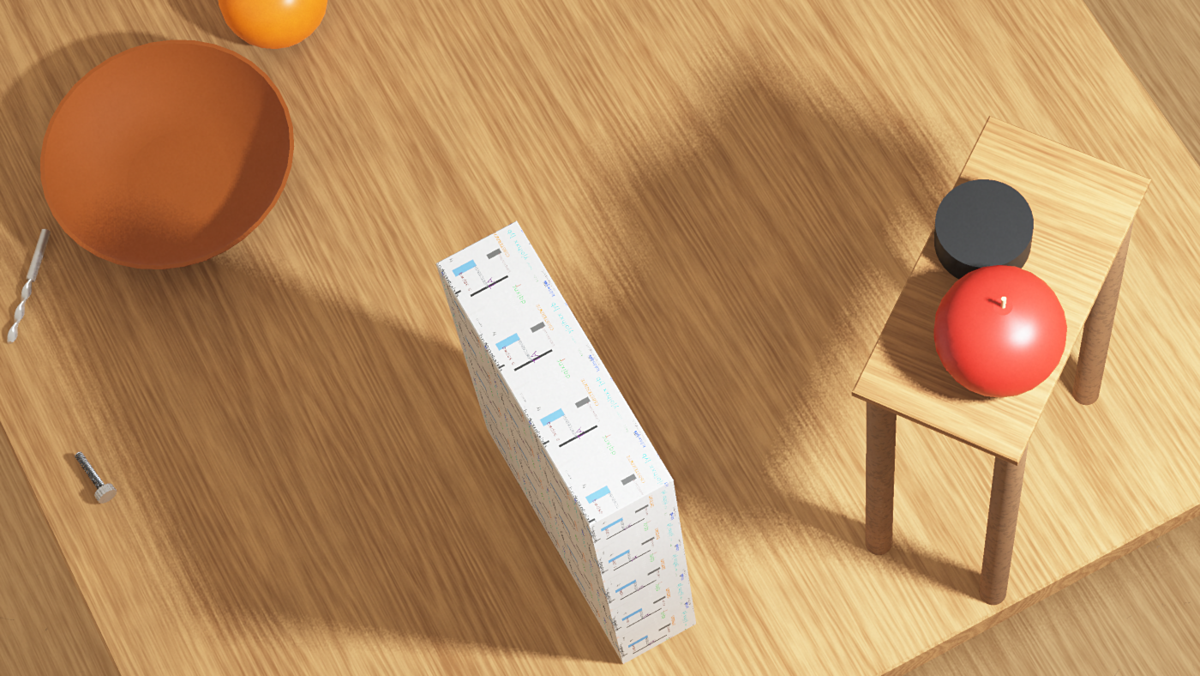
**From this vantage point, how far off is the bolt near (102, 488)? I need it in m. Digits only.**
1.98

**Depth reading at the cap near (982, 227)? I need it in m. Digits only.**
1.67

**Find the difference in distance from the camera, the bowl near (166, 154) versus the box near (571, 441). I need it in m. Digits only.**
0.40

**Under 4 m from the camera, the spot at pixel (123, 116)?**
yes

